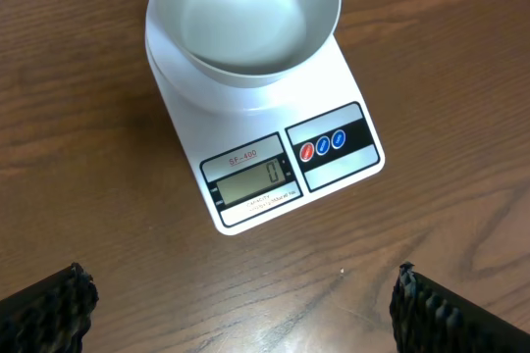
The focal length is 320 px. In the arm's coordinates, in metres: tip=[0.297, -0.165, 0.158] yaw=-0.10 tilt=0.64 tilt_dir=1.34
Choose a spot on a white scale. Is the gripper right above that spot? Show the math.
White scale: pixel (279, 140)
Going straight down, the gripper lands at: (223, 253)
Gap right in the picture: about 0.041 m
Gap up in the picture: about 0.090 m
Picture right, in the arm's axes = (cos(yaw), sin(yaw)) = (cos(-0.10), sin(-0.10)) = (0.995, -0.100)
Picture up, in the arm's axes = (-sin(yaw), cos(yaw)) = (0.100, 0.995)
Move = gap right * picture right + gap up * picture up = 0.041 * (0.995, -0.100) + 0.090 * (0.100, 0.995) = (0.050, 0.085) m
Goal = tip + move = (0.297, -0.165) + (0.050, 0.085) = (0.347, -0.080) m
Distance to move = sqrt(0.050^2 + 0.085^2) = 0.099 m
Lined up (within 0.02 m)? 0.099 >= 0.02, so no
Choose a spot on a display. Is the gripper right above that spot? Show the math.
Display: pixel (264, 176)
Going straight down, the gripper lands at: (223, 253)
Gap right in the picture: about 0.030 m
Gap up in the picture: about 0.061 m
Picture right, in the arm's axes = (cos(yaw), sin(yaw)) = (cos(-0.10), sin(-0.10)) = (0.995, -0.100)
Picture up, in the arm's axes = (-sin(yaw), cos(yaw)) = (0.100, 0.995)
Move = gap right * picture right + gap up * picture up = 0.030 * (0.995, -0.100) + 0.061 * (0.100, 0.995) = (0.036, 0.058) m
Goal = tip + move = (0.297, -0.165) + (0.036, 0.058) = (0.333, -0.107) m
Distance to move = sqrt(0.036^2 + 0.058^2) = 0.068 m
Lined up (within 0.02 m)? 0.068 >= 0.02, so no
